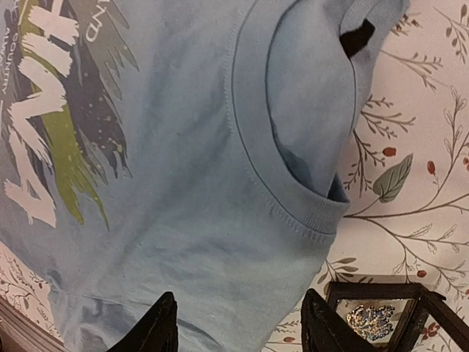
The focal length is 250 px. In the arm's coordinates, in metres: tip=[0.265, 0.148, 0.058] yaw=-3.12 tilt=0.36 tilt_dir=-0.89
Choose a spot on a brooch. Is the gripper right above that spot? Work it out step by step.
Brooch: at (370, 320)
Spot straight below the gripper: (258, 248)
Gap right in the picture ~ 0.075 m
Gap up in the picture ~ -0.048 m
Picture right, in the arm's axes = (cos(yaw), sin(yaw)) = (cos(-3.12), sin(-3.12)) = (-1.000, -0.022)
Picture up, in the arm's axes = (-sin(yaw), cos(yaw)) = (0.022, -1.000)
Move = gap right * picture right + gap up * picture up = 0.075 * (-1.000, -0.022) + (-0.048) * (0.022, -1.000) = (-0.076, 0.046) m
Target = tip + move = (0.265, 0.148) + (-0.076, 0.046) = (0.189, 0.194) m
Distance to move = sqrt((-0.076)**2 + 0.046**2) = 0.089 m
Lined up (within 0.02 m)? 0.089 >= 0.02, so no
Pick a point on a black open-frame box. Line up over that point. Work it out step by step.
Black open-frame box: at (399, 309)
Spot straight below the gripper: (258, 248)
Gap right in the picture ~ 0.098 m
Gap up in the picture ~ -0.044 m
Picture right, in the arm's axes = (cos(yaw), sin(yaw)) = (cos(-3.12), sin(-3.12)) = (-1.000, -0.022)
Picture up, in the arm's axes = (-sin(yaw), cos(yaw)) = (0.022, -1.000)
Move = gap right * picture right + gap up * picture up = 0.098 * (-1.000, -0.022) + (-0.044) * (0.022, -1.000) = (-0.099, 0.042) m
Target = tip + move = (0.265, 0.148) + (-0.099, 0.042) = (0.166, 0.190) m
Distance to move = sqrt((-0.099)**2 + 0.042**2) = 0.108 m
Lined up to begin with (within 0.02 m)? 0.108 >= 0.02, so no
